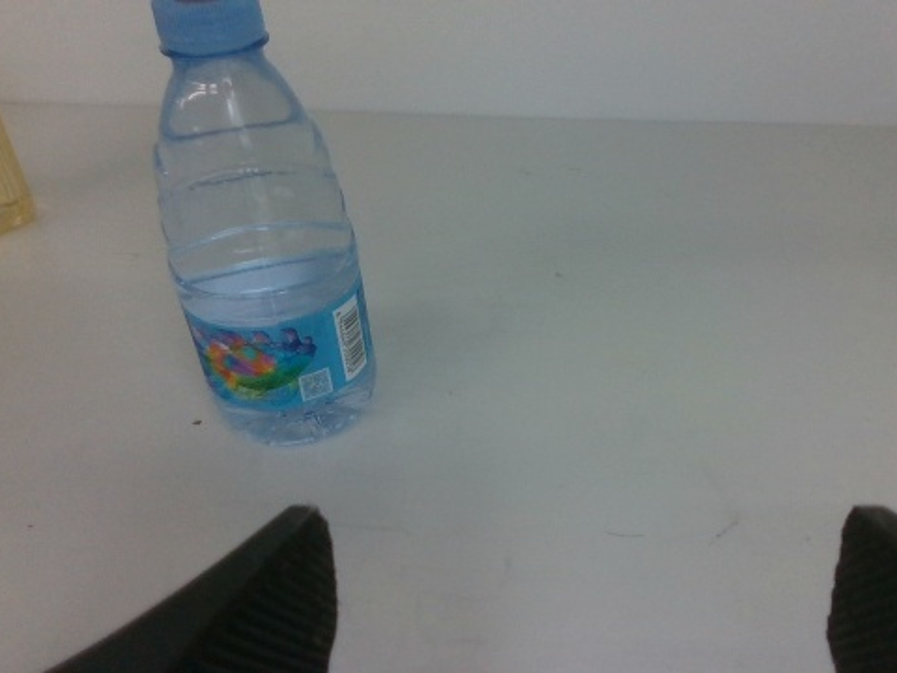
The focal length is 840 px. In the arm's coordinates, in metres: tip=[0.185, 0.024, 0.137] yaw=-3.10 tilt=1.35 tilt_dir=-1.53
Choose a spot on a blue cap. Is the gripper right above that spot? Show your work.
Blue cap: pixel (227, 30)
Going straight down, the gripper lands: below the image
Error right in the image ≈ -0.100 m
Error up in the image ≈ 0.176 m
Image right, in the arm's axes = (cos(yaw), sin(yaw)) = (cos(-3.10), sin(-3.10)) = (-0.999, -0.042)
Image up, in the arm's axes = (-sin(yaw), cos(yaw)) = (0.042, -0.999)
Move = error right × image right + error up × image up = -0.100 × (-0.999, -0.042) + 0.176 × (0.042, -0.999) = (0.107, -0.172) m
Goal = tip + move = (0.185, 0.024) + (0.107, -0.172) = (0.292, -0.148) m
Distance to move = √(0.107² + (-0.172)²) = 0.203 m
Lined up (within 0.02 m)? 0.203 ≥ 0.02, so no
